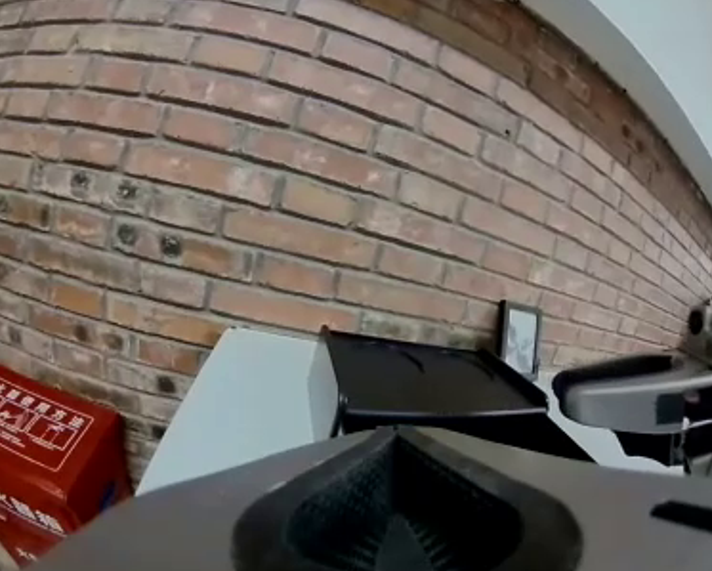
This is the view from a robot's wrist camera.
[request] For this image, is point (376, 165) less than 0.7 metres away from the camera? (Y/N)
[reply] Y
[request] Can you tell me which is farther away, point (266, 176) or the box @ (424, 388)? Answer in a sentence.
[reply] Between the box @ (424, 388) and point (266, 176), the one that lies farther from the camera is point (266, 176).
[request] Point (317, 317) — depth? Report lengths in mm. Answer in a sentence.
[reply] Seen from the camera, point (317, 317) lies at a depth of 458 millimetres.
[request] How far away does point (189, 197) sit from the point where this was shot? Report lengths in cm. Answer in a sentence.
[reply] Seen from the camera, point (189, 197) lies at a depth of 38.3 centimetres.
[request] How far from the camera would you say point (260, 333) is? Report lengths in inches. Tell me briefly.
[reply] Point (260, 333) has a depth from the camera of 17.5 inches.
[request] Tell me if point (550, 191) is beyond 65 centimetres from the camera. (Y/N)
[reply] N
